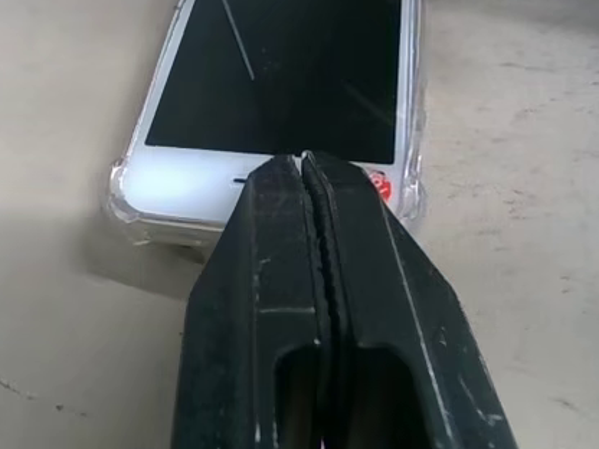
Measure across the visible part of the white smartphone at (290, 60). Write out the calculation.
Real size: about 6.2 cm
Opposite edges: (156, 63), (420, 59)
Apparent size = sqrt((420 - 156)^2 + (63 - 59)^2) = 264 px
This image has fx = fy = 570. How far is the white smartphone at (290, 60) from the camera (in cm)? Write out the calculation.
Distance from the camera = focal length * real size / apparent size = 570 * 6.2 / 264 = 13.4 cm
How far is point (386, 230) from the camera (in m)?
0.070
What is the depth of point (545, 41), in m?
0.144
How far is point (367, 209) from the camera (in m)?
0.073
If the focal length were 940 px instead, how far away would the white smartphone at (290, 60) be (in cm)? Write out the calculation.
Distance from the camera = focal length * real size / apparent size = 940 * 6.2 / 264 = 22.1 cm
